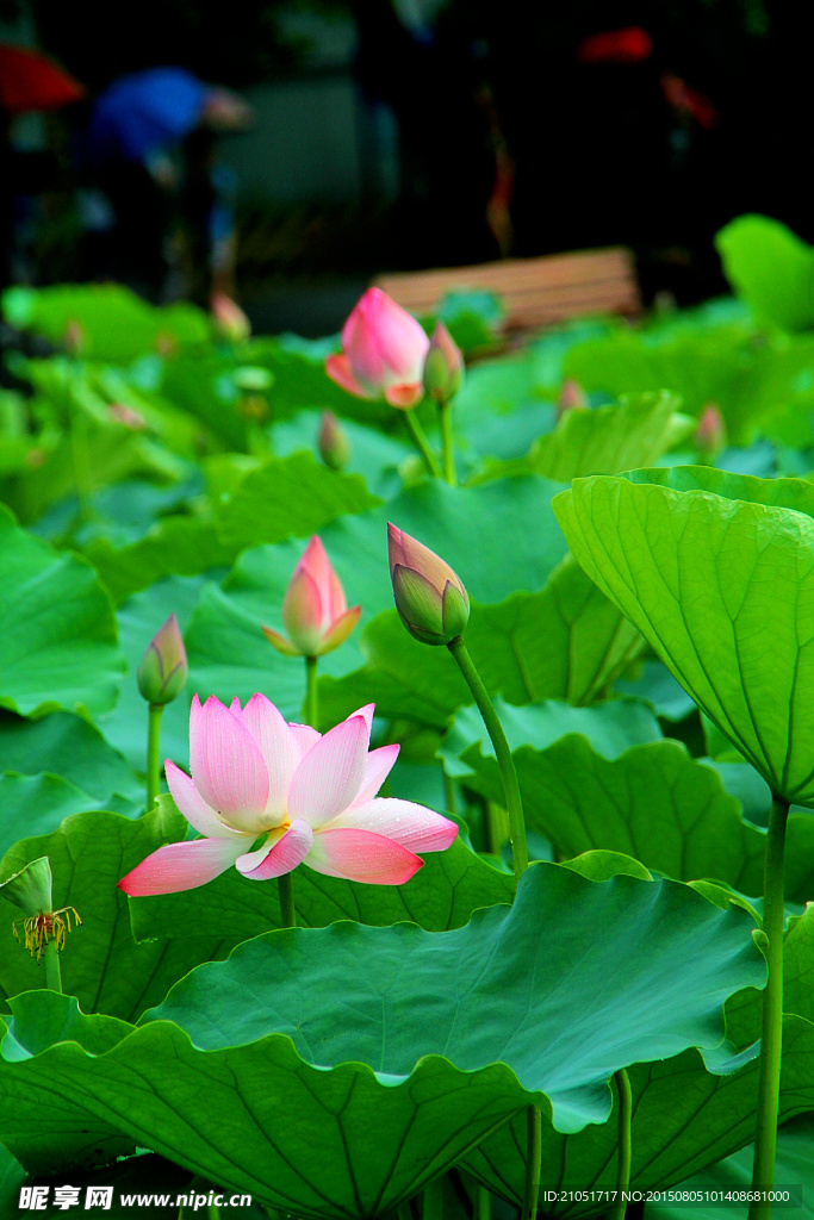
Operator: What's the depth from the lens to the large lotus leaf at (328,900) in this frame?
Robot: ~4.6 feet
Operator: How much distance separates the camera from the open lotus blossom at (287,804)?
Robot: ~4.2 feet
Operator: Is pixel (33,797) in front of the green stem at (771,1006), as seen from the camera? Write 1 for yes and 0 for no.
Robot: 0
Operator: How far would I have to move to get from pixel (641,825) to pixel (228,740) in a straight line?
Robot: ~1.4 feet
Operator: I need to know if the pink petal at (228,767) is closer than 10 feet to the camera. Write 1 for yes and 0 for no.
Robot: 1
